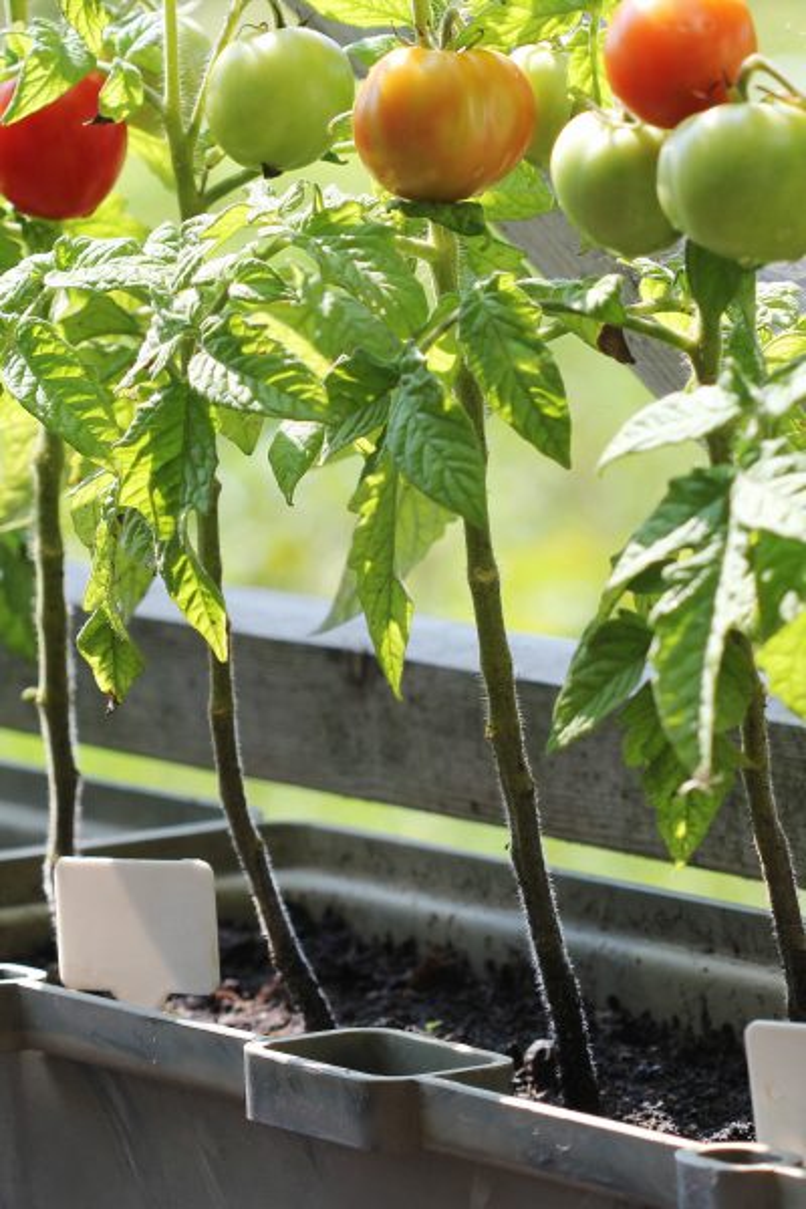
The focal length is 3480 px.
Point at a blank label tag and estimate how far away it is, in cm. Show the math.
Pixel: (138, 927)
Endpoints: (57, 905), (216, 950)
Span in pixels = √((216 − 57)² + (950 − 905)²) = 165 px
Physical span ≈ 7.0 cm
Distance from the camera = focal length × physical span ÷ span in pixels = 3480 × 7.0 ÷ 165 = 147.6 cm
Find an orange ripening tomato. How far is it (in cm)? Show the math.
Pixel: (442, 121)
Endpoints: (355, 136), (532, 107)
Span in pixels = √((532 − 355)² + (136 − 107)²) = 179 px
Physical span ≈ 6.4 cm
Distance from the camera = focal length × physical span ÷ span in pixels = 3480 × 6.4 ÷ 179 = 124.4 cm
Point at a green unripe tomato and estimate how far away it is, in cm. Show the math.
Pixel: (279, 97)
Endpoints: (220, 146), (337, 45)
Span in pixels = √((337 − 220)² + (146 − 45)²) = 155 px
Physical span ≈ 5.7 cm
Distance from the camera = focal length × physical span ÷ span in pixels = 3480 × 5.7 ÷ 155 = 128.0 cm
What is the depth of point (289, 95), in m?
1.279
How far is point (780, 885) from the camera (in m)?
1.322
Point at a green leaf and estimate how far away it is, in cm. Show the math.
Pixel: (700, 639)
Endpoints: (680, 758), (724, 520)
Span in pixels = √((724 − 680)² + (758 − 520)²) = 242 px
Physical span ≈ 7.6 cm
Distance from the camera = focal length × physical span ÷ span in pixels = 3480 × 7.6 ÷ 242 = 109.3 cm
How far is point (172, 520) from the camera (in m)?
1.281
